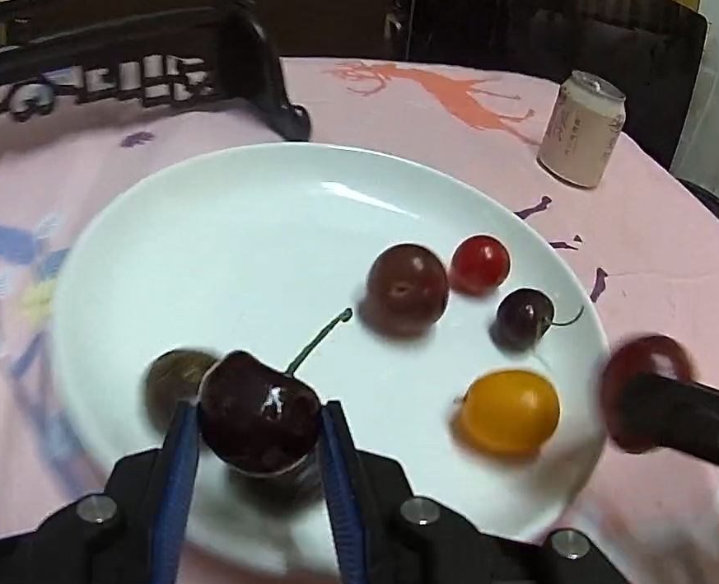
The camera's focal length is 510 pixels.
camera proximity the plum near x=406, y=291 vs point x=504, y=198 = The plum near x=406, y=291.
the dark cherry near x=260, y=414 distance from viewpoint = 0.108 meters.
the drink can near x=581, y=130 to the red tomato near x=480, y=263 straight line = 0.216 meters.
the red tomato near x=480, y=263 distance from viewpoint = 0.262 meters.
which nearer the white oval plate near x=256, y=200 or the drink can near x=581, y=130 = The white oval plate.
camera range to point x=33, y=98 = 0.284 meters.
